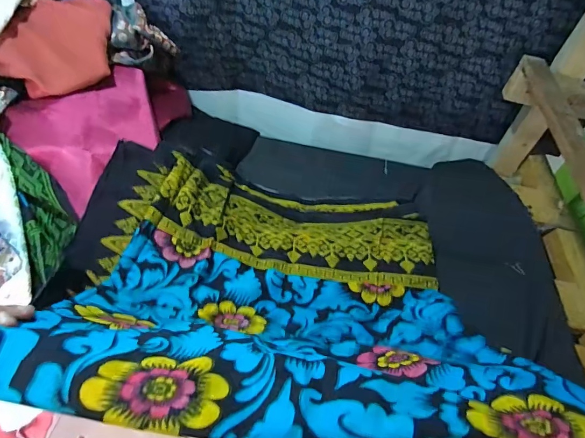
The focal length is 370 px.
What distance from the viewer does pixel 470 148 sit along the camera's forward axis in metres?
0.95

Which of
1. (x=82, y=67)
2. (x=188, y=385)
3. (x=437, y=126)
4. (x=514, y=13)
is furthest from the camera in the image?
(x=437, y=126)

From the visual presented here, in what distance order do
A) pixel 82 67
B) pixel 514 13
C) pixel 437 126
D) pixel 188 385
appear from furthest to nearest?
pixel 437 126, pixel 514 13, pixel 82 67, pixel 188 385

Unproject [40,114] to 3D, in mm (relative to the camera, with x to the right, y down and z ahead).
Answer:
(-389, -162, 584)

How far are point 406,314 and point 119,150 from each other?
1.636ft

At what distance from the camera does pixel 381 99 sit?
89.0 cm

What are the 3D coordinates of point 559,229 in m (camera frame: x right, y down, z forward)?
(0.535, 0.021, 0.720)

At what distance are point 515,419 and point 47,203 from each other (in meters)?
0.59

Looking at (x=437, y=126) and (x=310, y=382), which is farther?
(x=437, y=126)

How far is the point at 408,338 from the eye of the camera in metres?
0.47

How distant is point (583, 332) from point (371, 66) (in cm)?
66.4

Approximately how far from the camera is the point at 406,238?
0.63 m

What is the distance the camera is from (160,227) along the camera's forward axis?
54.6 cm

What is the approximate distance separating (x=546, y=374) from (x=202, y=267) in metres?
0.42

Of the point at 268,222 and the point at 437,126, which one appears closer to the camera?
the point at 268,222

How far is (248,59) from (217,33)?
91 millimetres

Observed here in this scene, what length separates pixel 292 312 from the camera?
1.670ft

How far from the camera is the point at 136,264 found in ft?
1.67

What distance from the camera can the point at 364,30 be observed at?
78.4 cm

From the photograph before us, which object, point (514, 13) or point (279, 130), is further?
point (279, 130)

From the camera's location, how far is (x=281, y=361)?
289mm

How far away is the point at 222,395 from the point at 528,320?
548 millimetres

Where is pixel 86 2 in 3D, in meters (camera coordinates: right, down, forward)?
(-0.366, -0.386, 0.673)
